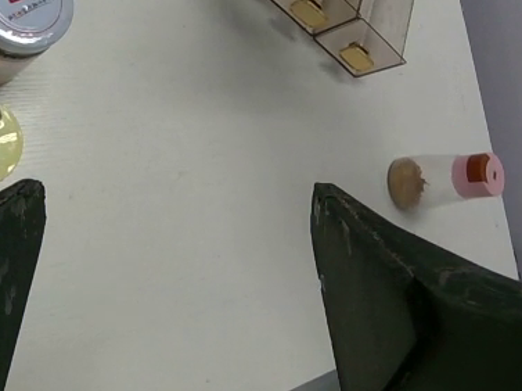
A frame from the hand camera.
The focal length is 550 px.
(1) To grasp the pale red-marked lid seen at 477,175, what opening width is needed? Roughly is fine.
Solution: I'd say 5cm.
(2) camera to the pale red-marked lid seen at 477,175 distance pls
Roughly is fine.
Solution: Around 56cm.
